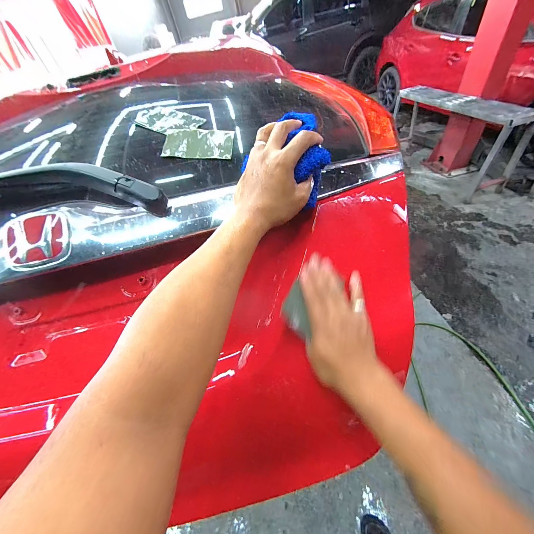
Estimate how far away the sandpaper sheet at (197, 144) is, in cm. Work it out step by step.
Edges: (164, 143), (233, 146)
Actual size ≈ 11.9 cm
Size in the image = √((233 - 164)² + (146 - 143)²) = 69 px
Focal length ≈ 240 px
Distance = focal length × actual size / size in the image = 240 × 11.9 / 69 = 41.4 cm
